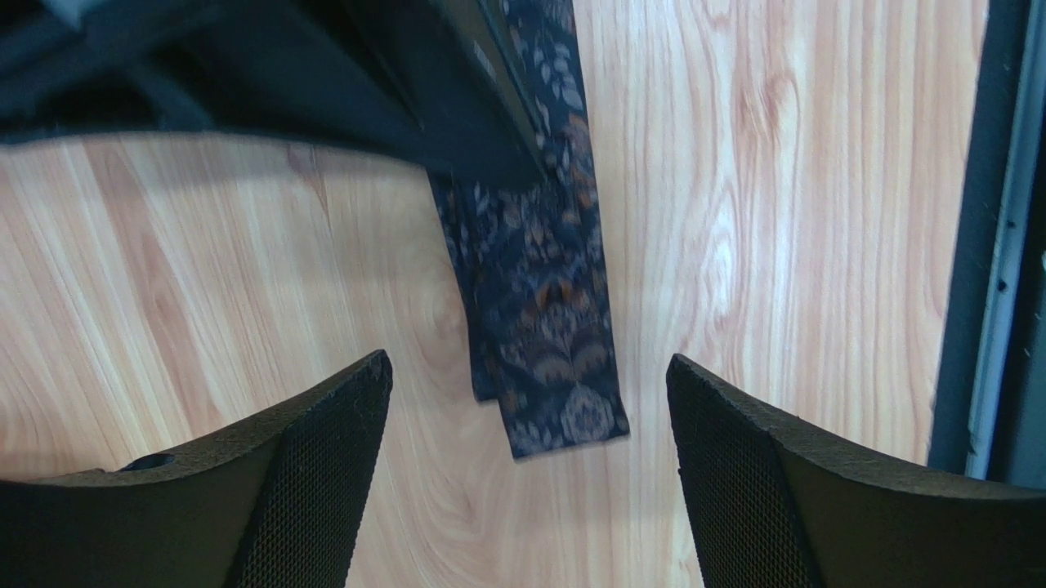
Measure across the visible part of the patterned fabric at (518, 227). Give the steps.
Actual span ≈ 4.8 cm
Opposite edges: (446, 238), (598, 217)
Span in pixels = √((598 − 446)² + (238 − 217)²) = 153 px
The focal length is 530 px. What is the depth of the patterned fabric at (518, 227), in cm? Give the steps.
Depth = focal length × actual span / span in pixels = 530 × 4.8 / 153 = 16.6 cm
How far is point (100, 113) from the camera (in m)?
0.109
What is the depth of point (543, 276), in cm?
16.5
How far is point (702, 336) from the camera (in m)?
0.181
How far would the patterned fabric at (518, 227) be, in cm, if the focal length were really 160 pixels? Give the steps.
Depth = focal length × actual span / span in pixels = 160 × 4.8 / 153 = 5.0 cm
